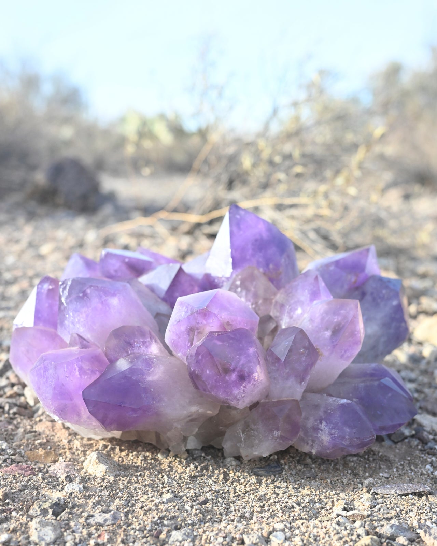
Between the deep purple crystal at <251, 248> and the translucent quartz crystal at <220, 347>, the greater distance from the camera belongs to the deep purple crystal.
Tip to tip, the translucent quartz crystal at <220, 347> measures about 226 millimetres.
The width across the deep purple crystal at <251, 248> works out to 56 millimetres.
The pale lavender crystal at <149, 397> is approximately 43 millimetres in width.
